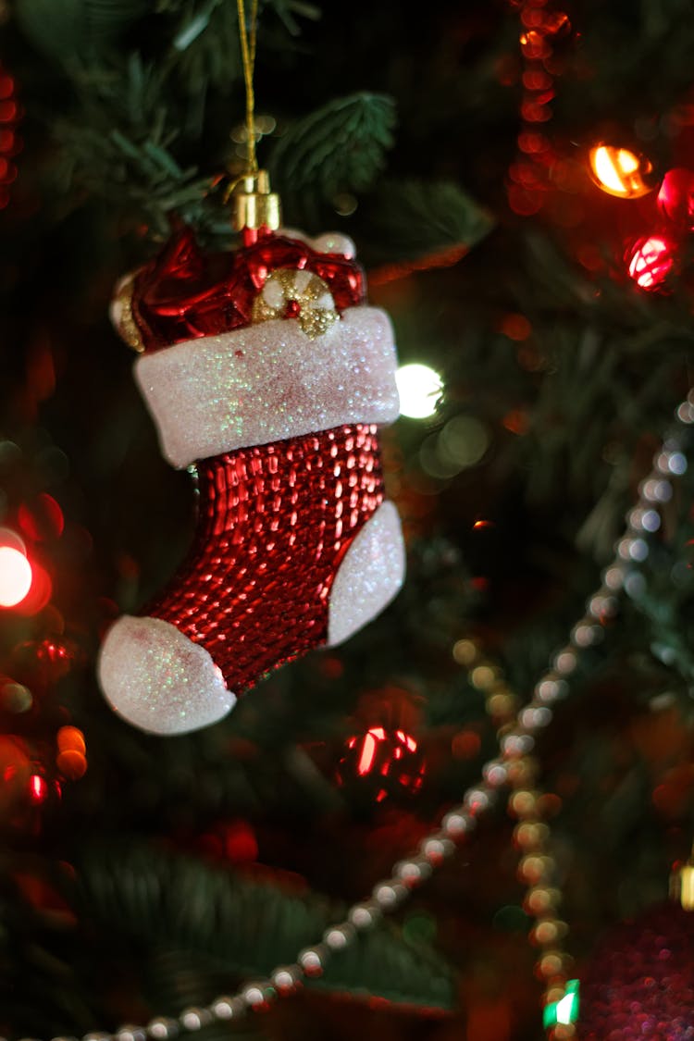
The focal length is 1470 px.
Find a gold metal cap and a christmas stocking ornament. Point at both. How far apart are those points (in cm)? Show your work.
Gold metal cap: at (255, 203), depth ≈ 32.1 cm
Christmas stocking ornament: at (257, 466), depth ≈ 32.9 cm
Gap across the image ≈ 5.7 cm
Depth gap = 32.9 - 32.1 = 0.8 cm
Total distance = √(gap across the image² + depth gap²) = √(5.7² + 0.8²) = 5.8 cm
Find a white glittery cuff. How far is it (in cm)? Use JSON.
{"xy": [268, 384], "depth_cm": 32.0}
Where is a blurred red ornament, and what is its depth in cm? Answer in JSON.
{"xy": [383, 763], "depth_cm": 39.9}
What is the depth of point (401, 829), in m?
0.436
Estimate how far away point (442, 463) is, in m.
0.427
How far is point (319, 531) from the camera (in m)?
0.334
